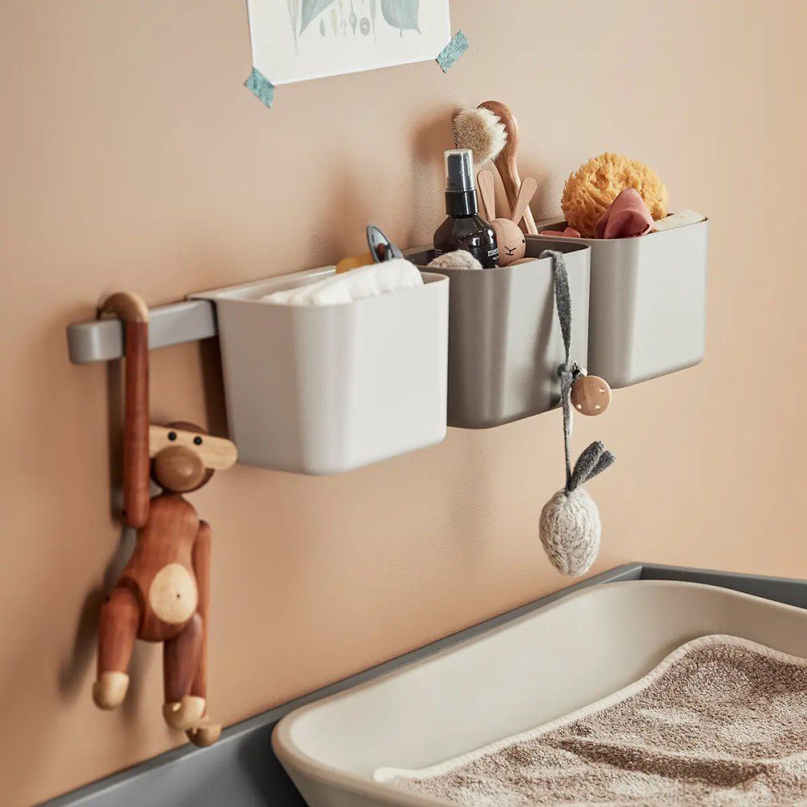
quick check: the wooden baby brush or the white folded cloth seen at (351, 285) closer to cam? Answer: white folded cloth
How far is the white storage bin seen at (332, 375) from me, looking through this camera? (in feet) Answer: 3.7
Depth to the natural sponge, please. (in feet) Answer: 4.5
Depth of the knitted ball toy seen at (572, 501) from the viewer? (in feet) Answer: 4.4
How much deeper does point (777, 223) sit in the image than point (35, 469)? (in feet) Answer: 2.1
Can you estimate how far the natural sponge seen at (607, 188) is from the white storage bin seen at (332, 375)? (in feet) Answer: 1.1
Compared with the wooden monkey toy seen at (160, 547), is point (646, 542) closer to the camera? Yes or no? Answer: no
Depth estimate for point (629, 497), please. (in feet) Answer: 5.3
